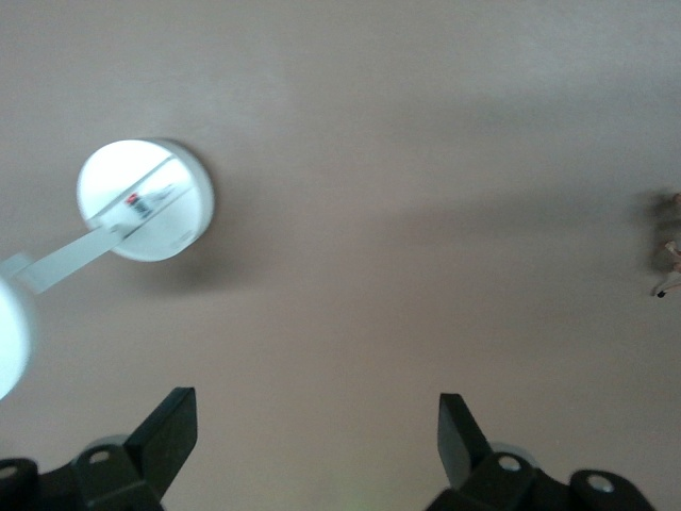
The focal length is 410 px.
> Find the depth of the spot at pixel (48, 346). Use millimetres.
488
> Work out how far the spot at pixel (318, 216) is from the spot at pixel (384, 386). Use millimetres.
222
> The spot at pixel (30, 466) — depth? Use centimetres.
9.9
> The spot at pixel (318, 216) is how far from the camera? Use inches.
16.8
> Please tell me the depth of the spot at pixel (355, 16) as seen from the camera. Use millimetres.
365
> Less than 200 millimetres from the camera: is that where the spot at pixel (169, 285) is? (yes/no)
no
